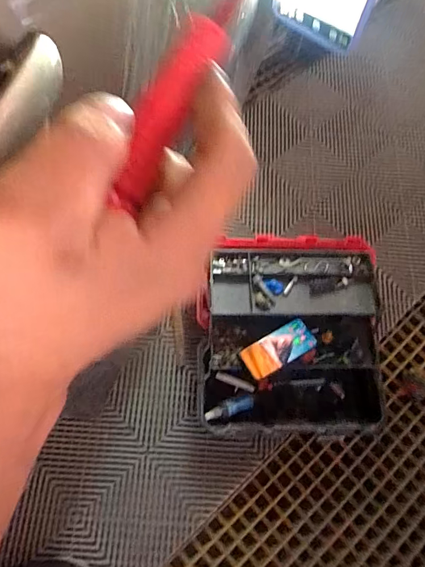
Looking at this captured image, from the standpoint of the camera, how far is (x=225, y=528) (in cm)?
84.5

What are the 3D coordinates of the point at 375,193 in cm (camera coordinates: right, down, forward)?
(51.4, -28.3, 116.0)

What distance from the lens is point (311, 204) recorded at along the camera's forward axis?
3.699 ft

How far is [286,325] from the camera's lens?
814 mm

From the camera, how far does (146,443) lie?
2.875 ft

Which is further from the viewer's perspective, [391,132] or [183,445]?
[391,132]

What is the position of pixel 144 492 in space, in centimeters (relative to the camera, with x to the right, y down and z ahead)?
(-15.4, 47.4, 83.4)

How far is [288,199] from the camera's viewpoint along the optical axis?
113.6cm

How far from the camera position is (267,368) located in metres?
0.767

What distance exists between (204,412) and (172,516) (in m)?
0.255

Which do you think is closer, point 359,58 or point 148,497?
point 148,497

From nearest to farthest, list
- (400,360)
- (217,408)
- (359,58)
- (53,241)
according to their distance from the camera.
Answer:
1. (53,241)
2. (217,408)
3. (400,360)
4. (359,58)

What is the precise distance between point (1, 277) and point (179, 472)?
2.820ft

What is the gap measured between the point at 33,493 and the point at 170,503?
11.76 inches

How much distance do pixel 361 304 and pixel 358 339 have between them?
0.289 ft

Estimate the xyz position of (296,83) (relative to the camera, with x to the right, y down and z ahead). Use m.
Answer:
(0.293, -0.700, 1.288)

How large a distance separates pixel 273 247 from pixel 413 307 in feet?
1.650

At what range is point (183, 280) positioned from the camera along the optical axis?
13.0 centimetres

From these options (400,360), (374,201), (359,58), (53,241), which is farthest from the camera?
(359,58)

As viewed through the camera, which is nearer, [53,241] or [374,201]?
[53,241]

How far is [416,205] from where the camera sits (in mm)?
1132

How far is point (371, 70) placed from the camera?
1.353m

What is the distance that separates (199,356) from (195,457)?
0.245m
